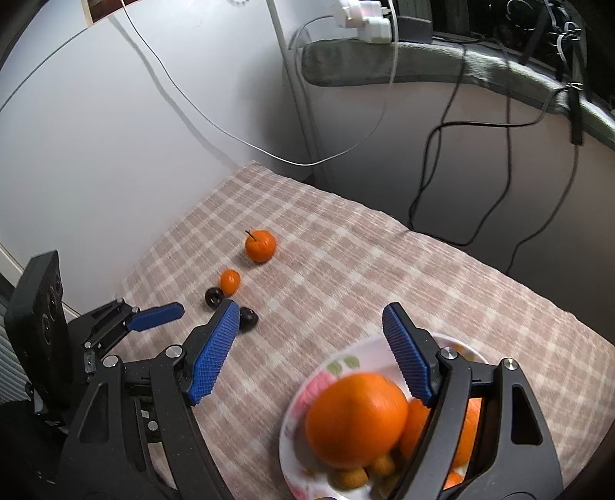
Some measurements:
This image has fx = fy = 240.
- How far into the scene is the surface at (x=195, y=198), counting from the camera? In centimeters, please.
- Approx. 38.5cm.
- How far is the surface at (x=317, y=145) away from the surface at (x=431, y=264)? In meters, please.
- Approx. 0.381m.
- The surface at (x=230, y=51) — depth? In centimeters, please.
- Approx. 28.6cm.
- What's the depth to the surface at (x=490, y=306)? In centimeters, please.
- Approx. 18.0cm.
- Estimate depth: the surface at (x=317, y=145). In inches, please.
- Approx. 19.7in.
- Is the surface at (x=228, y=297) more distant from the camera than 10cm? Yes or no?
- Yes.
